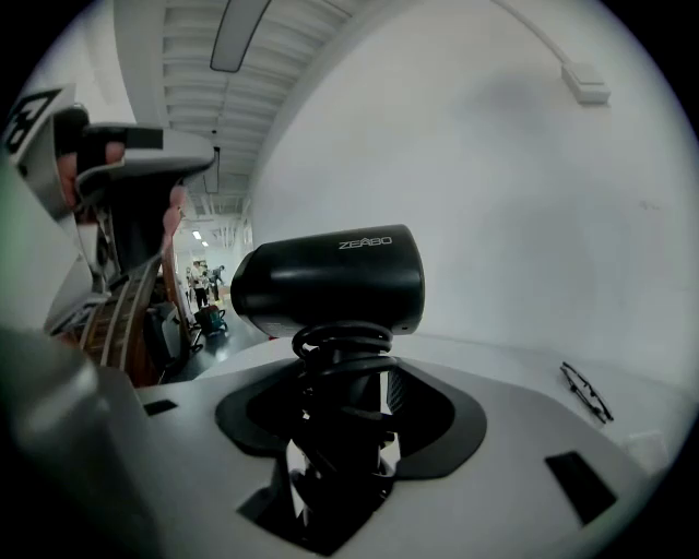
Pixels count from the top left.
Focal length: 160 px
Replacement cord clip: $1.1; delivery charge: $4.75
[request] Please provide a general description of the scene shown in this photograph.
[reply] A black hair dryer with its cord wound around the handle is seen at close range through a wide-angle lens, in front of a plain white wall. A pair of dark-framed glasses lies on the pale surface to the right. On the left, a hand holds a piece of equipment, and a long room with people in the distance is visible beyond it.
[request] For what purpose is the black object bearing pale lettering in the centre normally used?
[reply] It is normally used to dry hair with blown air.
[request] From this vantage point, how far off is the spot at (227, 169)?
[reply] 188.5 cm.
[request] which is deeper the spot at (372, 275) or the spot at (324, 165)
[reply] The spot at (324, 165).
[request] Can you tell me whether the dryer at (328, 282) or the spot at (388, 218) is closer to the camera?
[reply] The dryer at (328, 282).
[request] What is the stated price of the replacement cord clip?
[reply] The price is $1.1.
